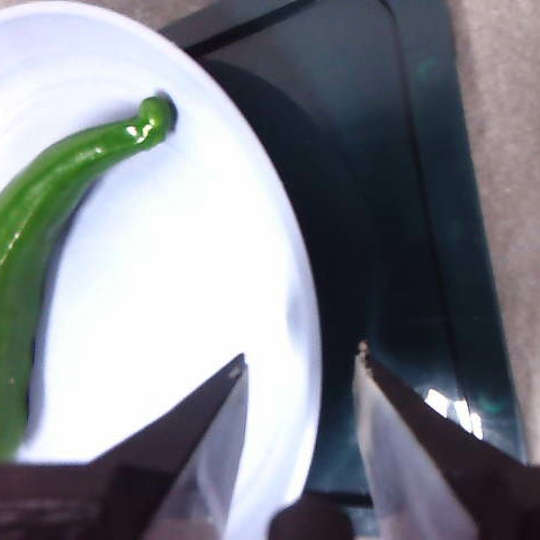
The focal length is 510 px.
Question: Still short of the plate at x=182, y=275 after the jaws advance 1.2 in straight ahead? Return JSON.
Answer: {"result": true}

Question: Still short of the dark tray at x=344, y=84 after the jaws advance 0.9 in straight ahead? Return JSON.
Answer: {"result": true}

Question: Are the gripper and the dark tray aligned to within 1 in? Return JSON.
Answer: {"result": false}

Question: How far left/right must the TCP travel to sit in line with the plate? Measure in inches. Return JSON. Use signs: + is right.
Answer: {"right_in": -1.6}

